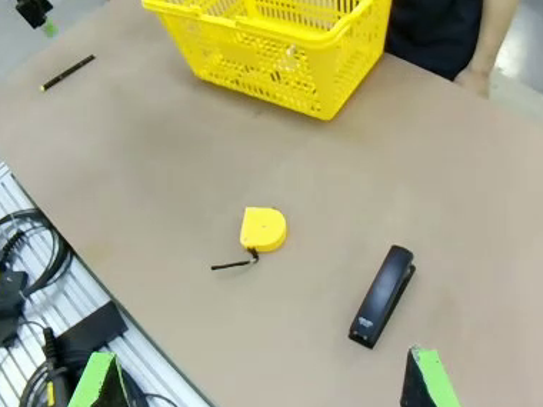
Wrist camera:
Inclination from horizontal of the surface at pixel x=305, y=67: 83°
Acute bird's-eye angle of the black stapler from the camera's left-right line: 56°
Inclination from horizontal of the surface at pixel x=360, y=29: 79°
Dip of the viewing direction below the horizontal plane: 54°
